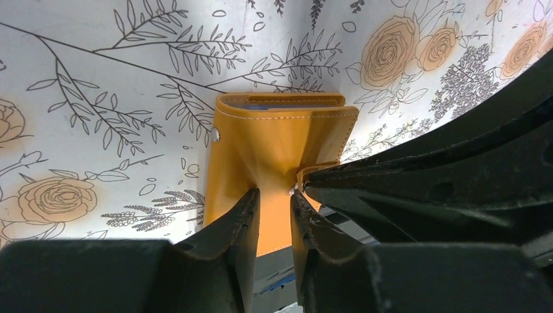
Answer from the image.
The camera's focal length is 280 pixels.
[request] What's the depth of the spot at pixel <293, 38> in this frame? No need to be exact. Write numbers in words.
[reply] one hundred twenty-two millimetres
[request] which one is more distant the spot at pixel <146, 219> or the spot at pixel <143, 118>
[reply] the spot at pixel <146, 219>
[request] what is distance of the spot at pixel <118, 160> to the camera
No need to be exact. Write numbers in words.
[reply] one hundred nineteen millimetres
[request] Which of the spot at pixel <237, 160> or the spot at pixel <119, 69> is the shorter distance from the camera?
[reply] the spot at pixel <119, 69>
[request] Please verify whether the lens is less than 200 millimetres from the spot at pixel <29, 231>. Reply YES or NO.
[reply] YES
[request] Say how far the spot at pixel <143, 118> is from the spot at pixel <118, 160>. No need to be exact. Write numbers in words.
[reply] twenty-three millimetres
[request] How far from the spot at pixel <237, 160> is the spot at pixel <29, 231>? No need to be exact. Write numbers in words.
[reply] ninety-four millimetres
